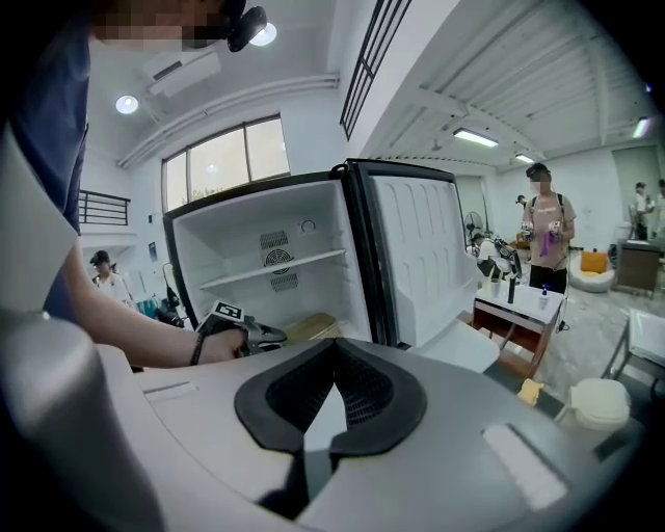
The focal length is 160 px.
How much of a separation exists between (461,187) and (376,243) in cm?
502.2

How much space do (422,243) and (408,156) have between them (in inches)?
139.47

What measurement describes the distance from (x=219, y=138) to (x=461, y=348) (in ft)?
17.029

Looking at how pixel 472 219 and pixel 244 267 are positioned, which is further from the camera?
pixel 472 219

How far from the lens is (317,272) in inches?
20.80

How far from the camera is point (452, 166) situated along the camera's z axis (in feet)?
9.980

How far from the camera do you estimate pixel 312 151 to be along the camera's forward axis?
283.4 cm

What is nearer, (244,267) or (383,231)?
(383,231)

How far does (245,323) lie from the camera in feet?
0.891

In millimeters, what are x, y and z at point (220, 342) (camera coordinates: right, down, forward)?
(-195, 135, 218)

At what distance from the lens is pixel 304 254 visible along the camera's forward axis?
1.680 feet

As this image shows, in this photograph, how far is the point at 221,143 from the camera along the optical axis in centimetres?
277.3

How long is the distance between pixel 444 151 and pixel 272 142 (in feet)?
12.312

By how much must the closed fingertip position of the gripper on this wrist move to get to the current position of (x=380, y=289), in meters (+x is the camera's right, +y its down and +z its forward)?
(0.099, -0.001, 0.199)

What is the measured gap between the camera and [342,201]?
320mm

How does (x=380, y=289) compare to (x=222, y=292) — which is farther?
(x=222, y=292)

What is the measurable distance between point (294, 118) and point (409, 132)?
8.143ft

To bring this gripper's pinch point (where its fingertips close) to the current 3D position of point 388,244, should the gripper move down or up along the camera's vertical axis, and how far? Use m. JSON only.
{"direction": "up", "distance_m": 0.090}

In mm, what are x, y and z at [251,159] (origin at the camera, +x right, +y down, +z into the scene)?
(-1870, -2348, 2931)

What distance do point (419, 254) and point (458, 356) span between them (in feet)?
0.954

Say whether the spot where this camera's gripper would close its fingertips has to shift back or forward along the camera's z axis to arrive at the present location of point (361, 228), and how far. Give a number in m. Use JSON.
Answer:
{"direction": "forward", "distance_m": 0.192}

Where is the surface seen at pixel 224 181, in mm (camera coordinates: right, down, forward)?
(-2493, -1867, 2906)

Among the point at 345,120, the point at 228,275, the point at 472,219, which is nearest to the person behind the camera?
the point at 228,275

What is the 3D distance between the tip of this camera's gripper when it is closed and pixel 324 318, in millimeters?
383

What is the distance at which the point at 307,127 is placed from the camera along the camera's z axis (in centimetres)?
274.4

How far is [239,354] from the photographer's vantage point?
0.239 metres

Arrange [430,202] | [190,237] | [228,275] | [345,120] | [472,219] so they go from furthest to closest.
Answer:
[472,219], [345,120], [228,275], [430,202], [190,237]
